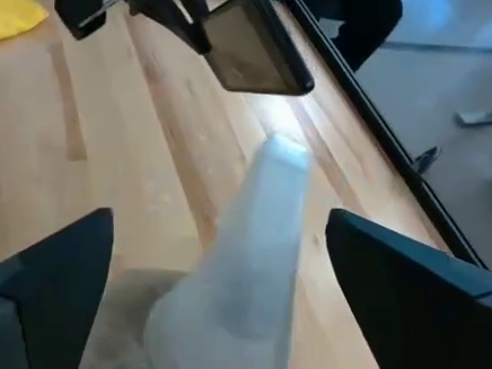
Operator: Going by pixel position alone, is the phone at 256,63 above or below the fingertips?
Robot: The phone at 256,63 appears above the fingertips in the 2D image.
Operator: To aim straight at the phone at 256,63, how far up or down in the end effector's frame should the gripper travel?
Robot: 3.1 cm up.
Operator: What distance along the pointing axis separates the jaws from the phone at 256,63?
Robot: Something like 17.9 cm.
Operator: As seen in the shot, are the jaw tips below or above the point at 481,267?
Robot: The jaw tips appear above the point at 481,267 in the shot.
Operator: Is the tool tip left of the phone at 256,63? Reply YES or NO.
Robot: YES
